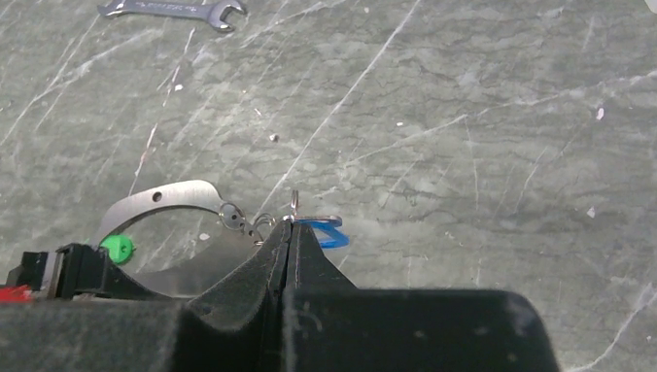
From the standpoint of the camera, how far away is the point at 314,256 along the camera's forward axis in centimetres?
10.6

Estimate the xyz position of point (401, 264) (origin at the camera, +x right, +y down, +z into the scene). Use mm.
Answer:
(48, 52, 285)

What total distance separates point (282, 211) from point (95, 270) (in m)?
0.142

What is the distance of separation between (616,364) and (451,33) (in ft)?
0.789

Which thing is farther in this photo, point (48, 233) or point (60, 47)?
point (60, 47)

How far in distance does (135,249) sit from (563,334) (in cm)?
30.9

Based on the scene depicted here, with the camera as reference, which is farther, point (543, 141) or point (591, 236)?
point (543, 141)

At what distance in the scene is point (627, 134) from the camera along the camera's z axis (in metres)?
0.274

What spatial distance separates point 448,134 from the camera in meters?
0.302

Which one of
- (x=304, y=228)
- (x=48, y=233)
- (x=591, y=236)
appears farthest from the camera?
(x=48, y=233)

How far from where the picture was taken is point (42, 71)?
42.6cm

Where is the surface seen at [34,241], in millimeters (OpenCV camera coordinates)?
(-265, 50, 367)

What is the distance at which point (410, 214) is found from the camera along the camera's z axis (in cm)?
29.3

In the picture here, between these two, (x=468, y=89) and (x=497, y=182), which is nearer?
(x=497, y=182)

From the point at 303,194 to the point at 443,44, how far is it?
156 millimetres

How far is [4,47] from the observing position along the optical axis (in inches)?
17.85

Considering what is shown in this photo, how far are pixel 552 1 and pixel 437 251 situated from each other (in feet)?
0.663

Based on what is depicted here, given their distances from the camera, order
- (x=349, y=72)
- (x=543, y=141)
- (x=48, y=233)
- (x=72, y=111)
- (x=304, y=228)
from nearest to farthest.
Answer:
(x=304, y=228) → (x=543, y=141) → (x=349, y=72) → (x=48, y=233) → (x=72, y=111)

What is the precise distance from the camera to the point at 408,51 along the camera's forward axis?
327 mm

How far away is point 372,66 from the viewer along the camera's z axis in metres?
0.332

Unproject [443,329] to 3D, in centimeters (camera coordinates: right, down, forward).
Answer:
(0.9, 1.1, 3.2)

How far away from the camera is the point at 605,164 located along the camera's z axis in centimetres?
27.2

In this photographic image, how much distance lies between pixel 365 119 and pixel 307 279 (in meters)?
0.243
